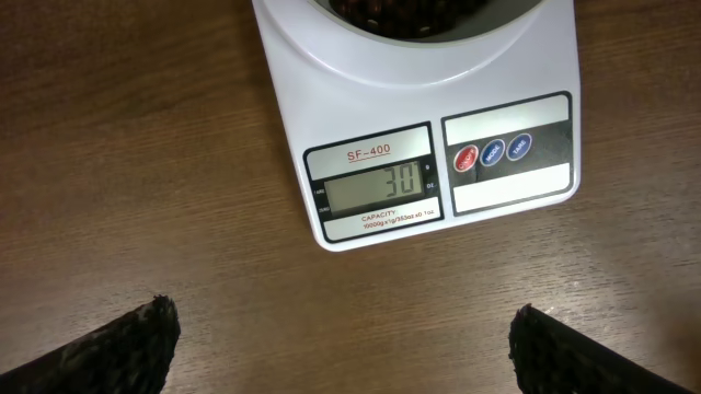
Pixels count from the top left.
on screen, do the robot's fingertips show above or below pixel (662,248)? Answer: Below
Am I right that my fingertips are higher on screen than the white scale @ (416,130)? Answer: No
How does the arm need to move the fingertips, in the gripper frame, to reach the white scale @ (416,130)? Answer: Right: 34 mm, up: 22 mm, forward: 110 mm
